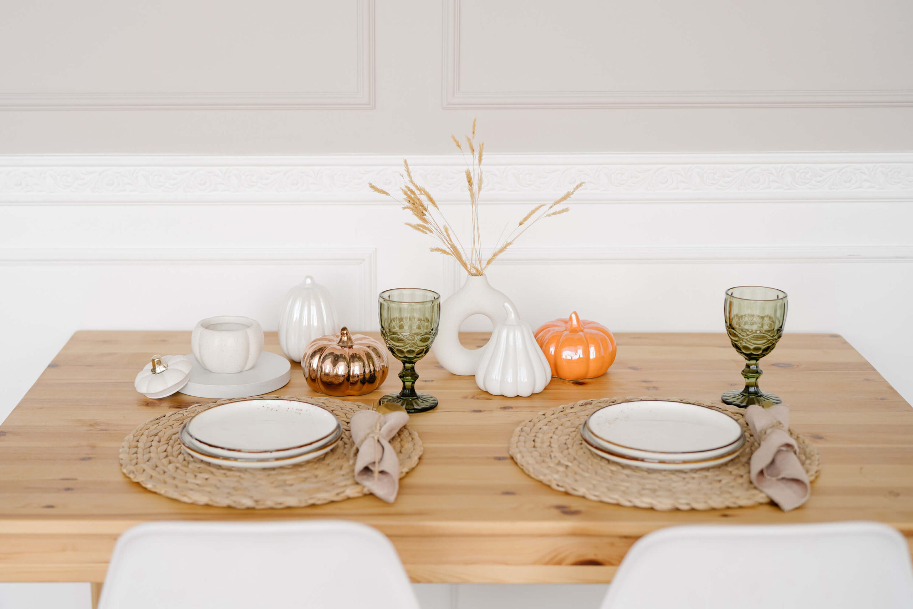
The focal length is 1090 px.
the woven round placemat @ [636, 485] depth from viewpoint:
1.27m
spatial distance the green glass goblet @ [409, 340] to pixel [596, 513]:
0.41m
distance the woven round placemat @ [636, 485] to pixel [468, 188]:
0.74m
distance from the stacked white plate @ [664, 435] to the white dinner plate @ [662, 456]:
0.09m
